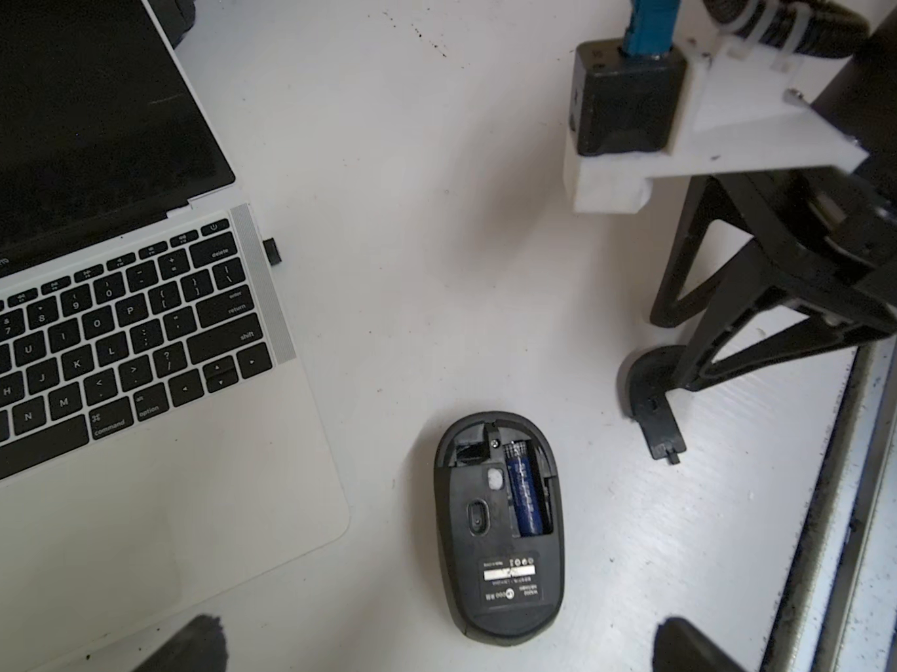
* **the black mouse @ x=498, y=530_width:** 5.6 centimetres.
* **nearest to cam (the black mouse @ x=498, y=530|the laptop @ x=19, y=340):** The black mouse.
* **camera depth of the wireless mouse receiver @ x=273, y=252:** 26.4 centimetres.
